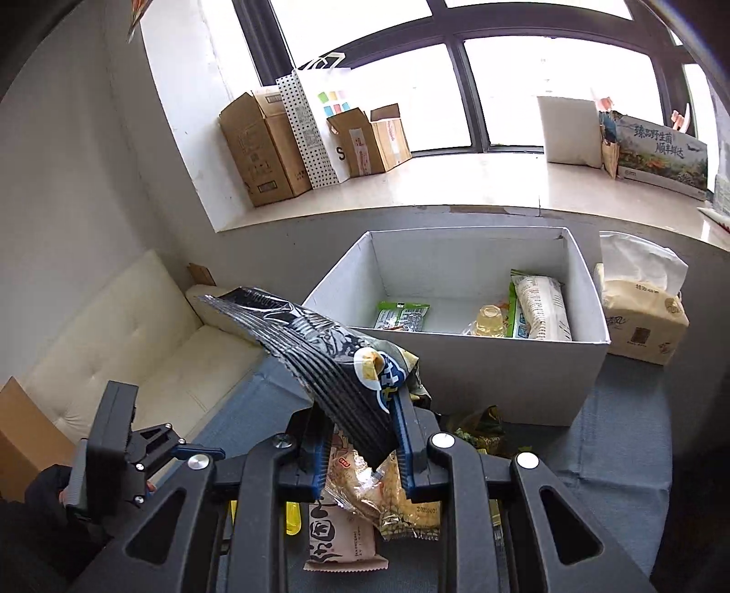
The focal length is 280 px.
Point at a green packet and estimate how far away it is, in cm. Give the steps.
Position in the image: (393, 315)
Edges: (378, 315), (423, 317)
Span in the image = sqrt((423 - 378)^2 + (317 - 315)^2) = 45 px
Physical span: about 6.8 cm
Depth = focal length * physical span / span in the image = 280 * 6.8 / 45 = 42.3 cm
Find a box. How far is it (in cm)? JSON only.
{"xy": [457, 270], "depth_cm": 38.3}
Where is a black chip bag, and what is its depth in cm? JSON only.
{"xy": [351, 371], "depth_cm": 9.2}
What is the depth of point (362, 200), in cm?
54.5
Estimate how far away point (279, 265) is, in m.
0.749
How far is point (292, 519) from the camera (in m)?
0.206
